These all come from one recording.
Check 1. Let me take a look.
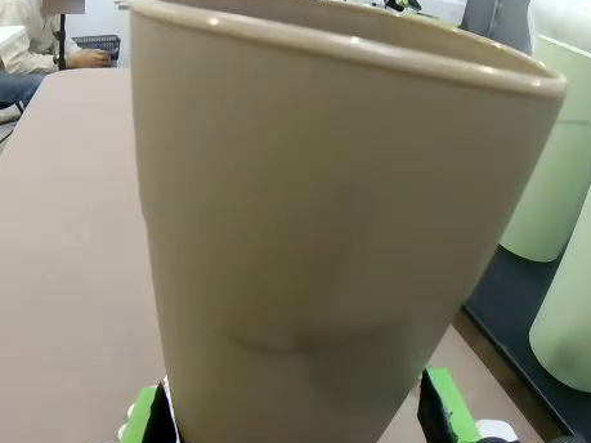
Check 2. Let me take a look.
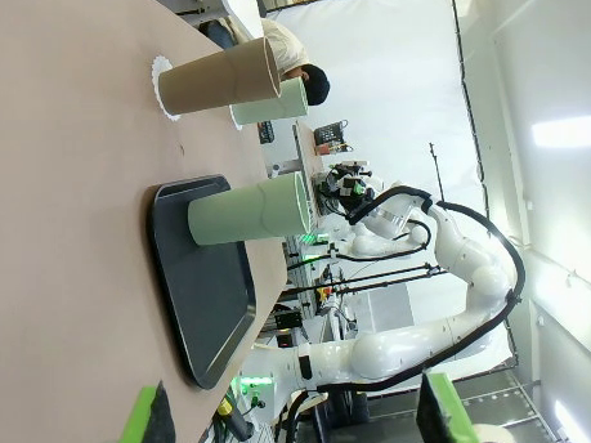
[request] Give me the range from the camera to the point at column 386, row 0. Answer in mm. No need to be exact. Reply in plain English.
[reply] 3355 mm.
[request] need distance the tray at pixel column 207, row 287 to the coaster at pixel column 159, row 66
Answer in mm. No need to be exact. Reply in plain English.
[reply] It comes to 324 mm.
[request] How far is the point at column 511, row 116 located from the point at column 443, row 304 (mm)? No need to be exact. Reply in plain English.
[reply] My estimate is 1843 mm.
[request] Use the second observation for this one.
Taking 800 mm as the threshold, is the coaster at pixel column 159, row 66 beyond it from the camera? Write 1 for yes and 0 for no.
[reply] 0
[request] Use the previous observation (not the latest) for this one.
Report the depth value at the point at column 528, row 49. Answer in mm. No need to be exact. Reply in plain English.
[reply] I'd say 3194 mm.
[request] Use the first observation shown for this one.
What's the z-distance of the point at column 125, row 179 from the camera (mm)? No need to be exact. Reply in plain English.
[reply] It's 335 mm away.
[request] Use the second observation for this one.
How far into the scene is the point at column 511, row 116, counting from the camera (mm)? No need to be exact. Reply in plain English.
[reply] Depth: 3920 mm.
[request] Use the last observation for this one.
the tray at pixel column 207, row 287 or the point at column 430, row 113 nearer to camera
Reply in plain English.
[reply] The tray at pixel column 207, row 287 is closest.
